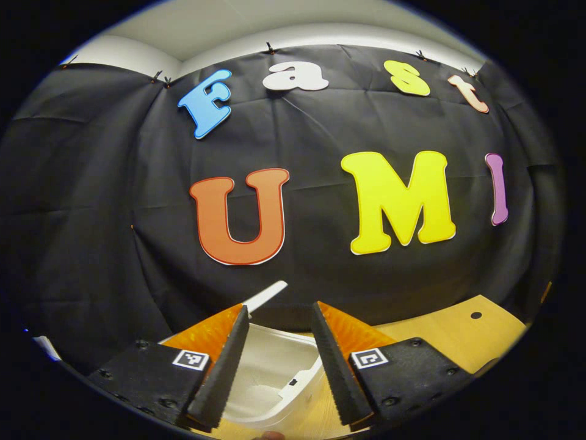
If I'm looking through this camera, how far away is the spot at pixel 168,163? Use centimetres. 53.0
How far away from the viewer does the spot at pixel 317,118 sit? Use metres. 0.505
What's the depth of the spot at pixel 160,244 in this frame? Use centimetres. 50.3
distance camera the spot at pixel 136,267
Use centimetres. 47.6
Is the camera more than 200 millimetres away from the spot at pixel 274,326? Yes.
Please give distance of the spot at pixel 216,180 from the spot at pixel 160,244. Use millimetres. 289
